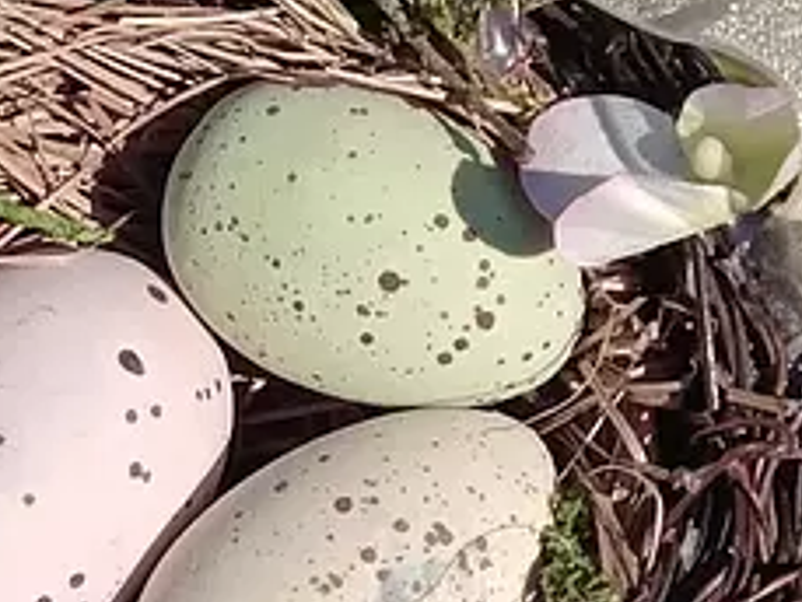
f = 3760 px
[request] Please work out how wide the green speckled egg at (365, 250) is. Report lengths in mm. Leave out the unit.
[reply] 23
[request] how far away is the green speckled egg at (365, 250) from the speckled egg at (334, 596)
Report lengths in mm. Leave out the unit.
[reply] 26
